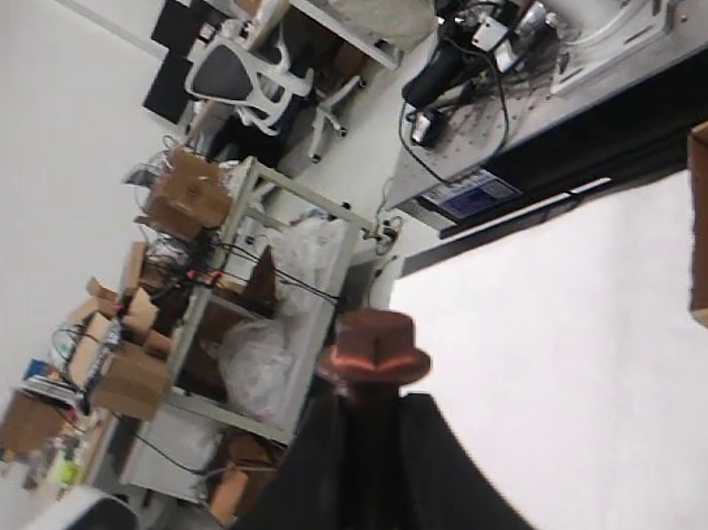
In three-dimensional space, how far apart are the spot at (300,363) and the spot at (30,11) (feet)? Number only.
Answer:
11.6
please estimate depth for the spot at (95,401)
[feet] Number only.
Answer:
7.2
how about the spot at (265,387), is it farther than 5 ft from the camera
Answer:
Yes
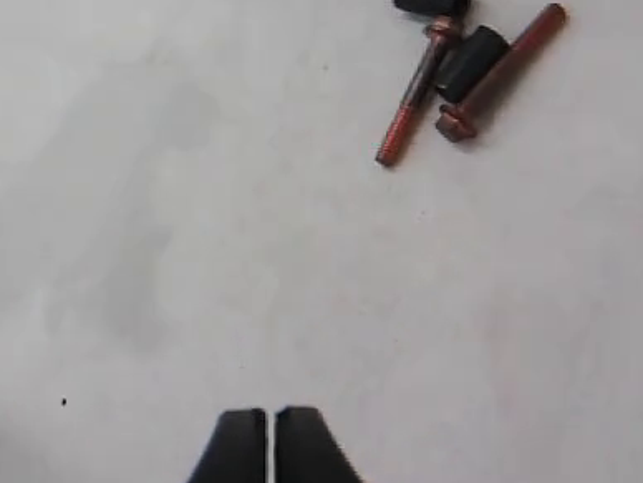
In three-dimensional space, how far apart are the spot at (105,180) and the spot at (178,365) (feet)? Number only.
Answer:
0.4
please estimate depth for the spot at (105,180)
[feet] Number only.
Answer:
1.5
how about the spot at (458,88), is it farther than 0.6 ft from the camera
Answer:
Yes
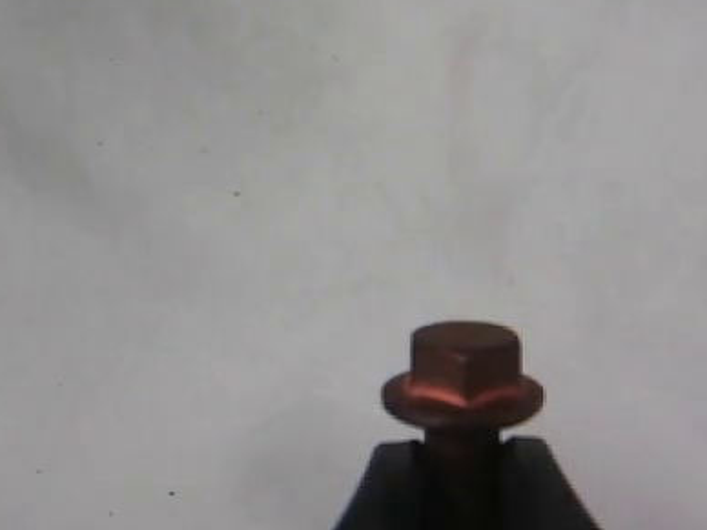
In three-dimensional space, how far apart are the spot at (192,317) and the spot at (571,443) (feet)? Number only.
Answer:
0.4
please estimate depth for the spot at (633,263)
[feet] Number only.
Answer:
0.9
how about the spot at (327,397), is it farther than 2 ft from the camera
Answer:
No
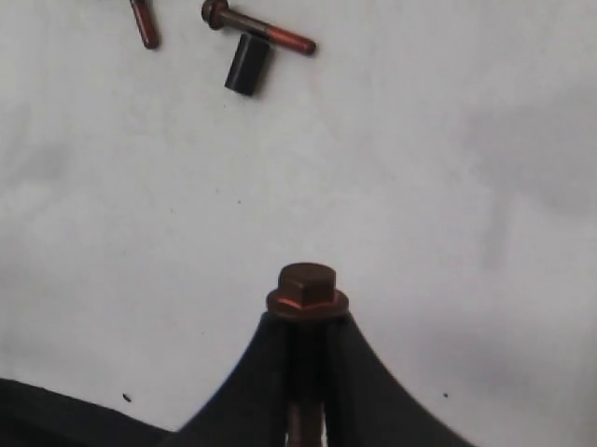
In three-dimensional space, how far apart are the spot at (437,49) and the spot at (253,346) (feet)? Number only.
Answer:
0.7
please estimate depth for the spot at (326,147)
[feet] Number only.
Answer:
0.9
how about the spot at (467,36), is it farther than 0.4 ft from the camera
Answer:
Yes
